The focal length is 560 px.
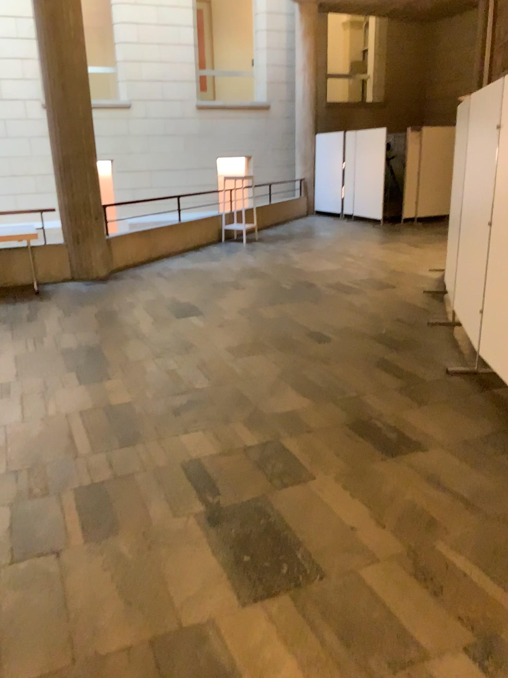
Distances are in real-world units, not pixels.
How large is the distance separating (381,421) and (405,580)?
1350mm

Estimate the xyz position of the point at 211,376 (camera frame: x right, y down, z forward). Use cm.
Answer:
(-30, 32, 410)

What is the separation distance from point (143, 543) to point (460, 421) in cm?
199

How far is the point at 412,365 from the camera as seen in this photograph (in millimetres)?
4223

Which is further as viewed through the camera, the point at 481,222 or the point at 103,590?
the point at 481,222

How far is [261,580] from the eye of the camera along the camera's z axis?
6.95 feet

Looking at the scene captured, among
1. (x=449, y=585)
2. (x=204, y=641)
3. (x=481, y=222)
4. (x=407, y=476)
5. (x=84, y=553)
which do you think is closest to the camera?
(x=204, y=641)

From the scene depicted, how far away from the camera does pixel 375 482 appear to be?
2730mm

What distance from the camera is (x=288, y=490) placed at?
2686 mm

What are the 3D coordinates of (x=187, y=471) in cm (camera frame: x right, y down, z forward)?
(-33, 70, 283)

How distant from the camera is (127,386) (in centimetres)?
396

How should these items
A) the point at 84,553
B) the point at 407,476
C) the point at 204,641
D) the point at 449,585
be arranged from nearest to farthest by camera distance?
the point at 204,641 < the point at 449,585 < the point at 84,553 < the point at 407,476

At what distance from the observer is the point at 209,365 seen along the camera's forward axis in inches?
169

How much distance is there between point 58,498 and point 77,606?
0.73 meters

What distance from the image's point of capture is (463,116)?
4.49 meters

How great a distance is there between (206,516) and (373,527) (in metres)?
0.72

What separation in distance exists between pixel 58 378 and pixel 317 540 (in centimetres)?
252

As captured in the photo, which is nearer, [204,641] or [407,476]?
[204,641]

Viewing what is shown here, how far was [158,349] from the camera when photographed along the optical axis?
4.60m

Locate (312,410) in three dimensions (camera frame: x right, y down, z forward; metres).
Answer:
(0.37, 0.50, 3.54)

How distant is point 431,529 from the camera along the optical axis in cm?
237

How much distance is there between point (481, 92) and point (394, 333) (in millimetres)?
1993

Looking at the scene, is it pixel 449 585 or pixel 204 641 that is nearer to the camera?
pixel 204 641
